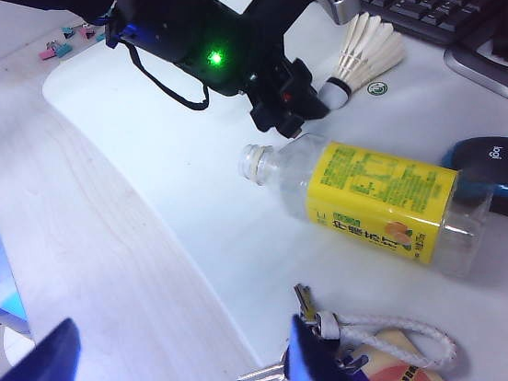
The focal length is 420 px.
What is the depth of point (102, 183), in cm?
49.2
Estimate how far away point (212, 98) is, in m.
0.46
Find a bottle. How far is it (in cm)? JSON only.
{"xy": [416, 210], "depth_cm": 25.5}
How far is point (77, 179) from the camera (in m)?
0.51
